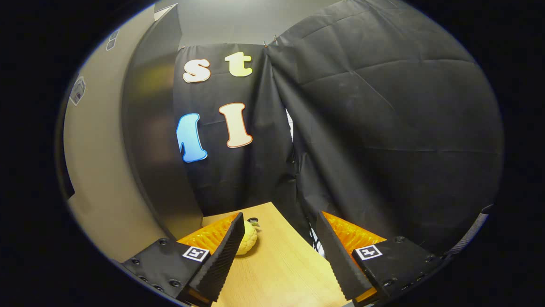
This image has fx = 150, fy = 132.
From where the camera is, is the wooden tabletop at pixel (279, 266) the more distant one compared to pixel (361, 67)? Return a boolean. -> False
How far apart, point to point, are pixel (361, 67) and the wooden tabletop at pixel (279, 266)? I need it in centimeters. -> approx 86.1cm
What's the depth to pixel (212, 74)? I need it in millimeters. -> The depth is 819mm.
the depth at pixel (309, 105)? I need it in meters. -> 0.744m or so.
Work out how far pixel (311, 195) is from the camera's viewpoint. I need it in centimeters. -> That's 86.3cm.
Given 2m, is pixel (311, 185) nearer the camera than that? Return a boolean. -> True
